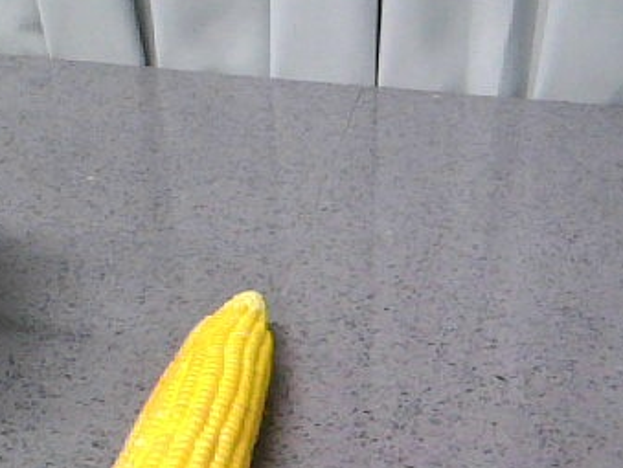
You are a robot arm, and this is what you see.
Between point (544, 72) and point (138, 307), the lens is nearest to point (138, 307).
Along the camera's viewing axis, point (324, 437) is 41.2 cm out.
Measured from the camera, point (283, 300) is 50.6 cm away.
